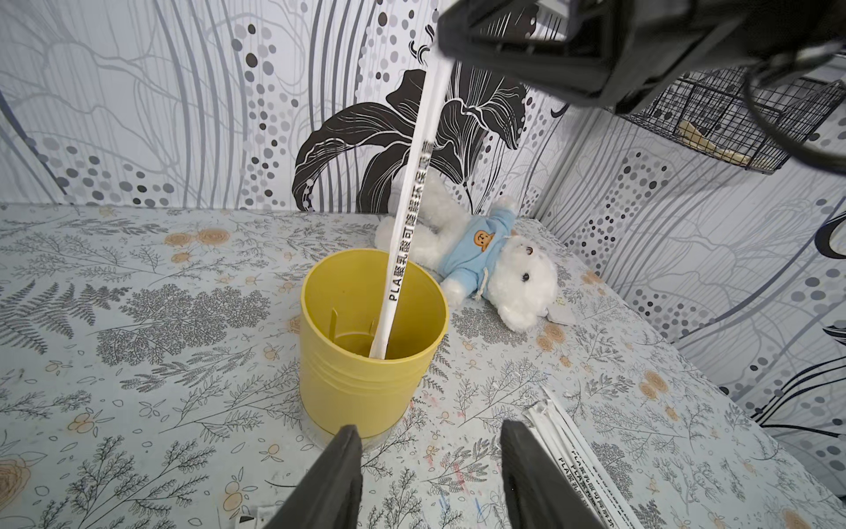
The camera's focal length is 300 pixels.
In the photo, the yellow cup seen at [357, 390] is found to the left of the gripper.
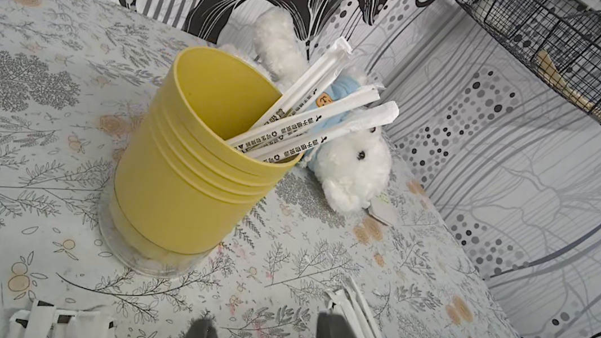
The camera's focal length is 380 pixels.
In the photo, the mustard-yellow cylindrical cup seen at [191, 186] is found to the left of the gripper.
